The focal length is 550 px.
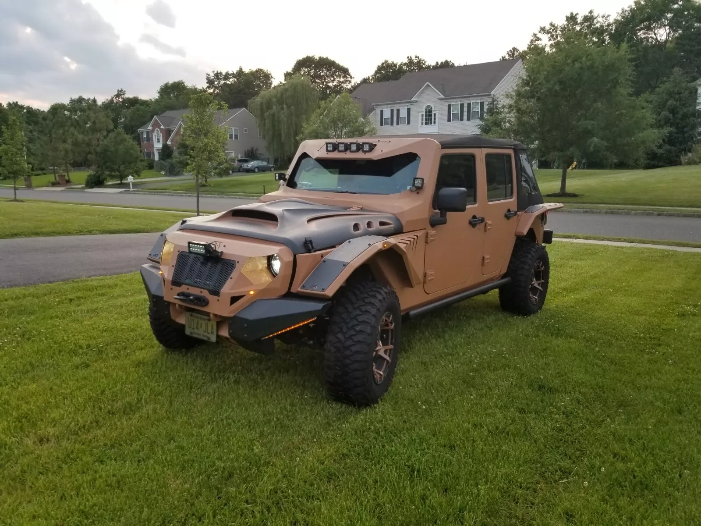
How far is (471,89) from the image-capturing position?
142 feet

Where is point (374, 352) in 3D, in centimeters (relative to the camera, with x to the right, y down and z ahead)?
(17, 63, 384)

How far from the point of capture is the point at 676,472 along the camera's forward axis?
317cm

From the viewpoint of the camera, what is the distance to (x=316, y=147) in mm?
5367

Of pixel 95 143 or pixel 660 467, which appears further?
pixel 95 143

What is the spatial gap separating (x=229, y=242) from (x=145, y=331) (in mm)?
2201

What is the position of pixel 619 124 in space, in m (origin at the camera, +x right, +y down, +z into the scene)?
(11.28, -5.80, 22.95)

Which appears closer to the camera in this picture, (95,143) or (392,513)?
(392,513)

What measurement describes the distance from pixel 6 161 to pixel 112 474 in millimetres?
28586

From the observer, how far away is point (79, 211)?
1628 cm

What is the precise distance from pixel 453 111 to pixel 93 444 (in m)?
44.3

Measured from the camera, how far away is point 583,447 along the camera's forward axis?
3428 mm

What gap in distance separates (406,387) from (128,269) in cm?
580

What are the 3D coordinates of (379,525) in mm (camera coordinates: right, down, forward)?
(142, 1298, 2703)

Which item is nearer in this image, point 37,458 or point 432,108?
point 37,458

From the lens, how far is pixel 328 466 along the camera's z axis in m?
3.17

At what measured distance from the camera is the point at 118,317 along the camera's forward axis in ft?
19.2

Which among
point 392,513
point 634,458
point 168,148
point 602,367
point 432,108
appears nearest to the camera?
point 392,513

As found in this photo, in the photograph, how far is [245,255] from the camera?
11.7ft

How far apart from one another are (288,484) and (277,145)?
45.7 m

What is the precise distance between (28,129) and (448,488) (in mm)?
64172

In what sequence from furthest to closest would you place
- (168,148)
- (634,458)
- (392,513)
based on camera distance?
(168,148) > (634,458) > (392,513)

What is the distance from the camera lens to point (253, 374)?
14.5ft
